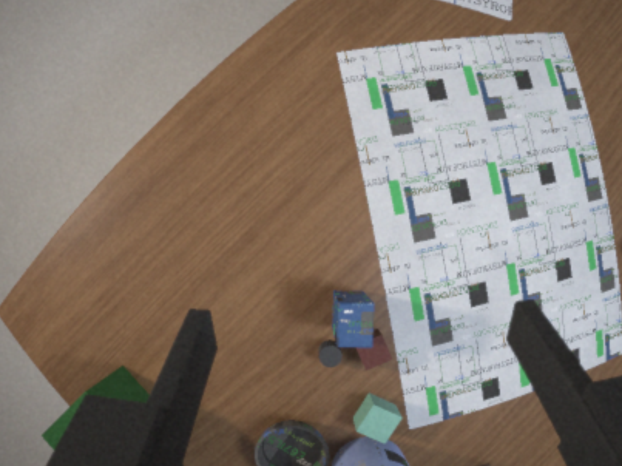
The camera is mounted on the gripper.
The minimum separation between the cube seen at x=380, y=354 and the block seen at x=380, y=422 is 0.025 m.
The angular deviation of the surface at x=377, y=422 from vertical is 90 deg.
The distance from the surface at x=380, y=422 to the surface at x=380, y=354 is 0.051 m.
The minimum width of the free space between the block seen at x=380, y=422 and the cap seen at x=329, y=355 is 0.038 m.
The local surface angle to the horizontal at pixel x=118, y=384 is 90 deg.
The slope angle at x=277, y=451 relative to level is 0 deg.
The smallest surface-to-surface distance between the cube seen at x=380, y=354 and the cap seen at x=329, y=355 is 0.010 m.
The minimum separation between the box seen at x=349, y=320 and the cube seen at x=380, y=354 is 0.005 m.
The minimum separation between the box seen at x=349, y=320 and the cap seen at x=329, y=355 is 0.009 m.
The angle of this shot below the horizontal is 90 deg.
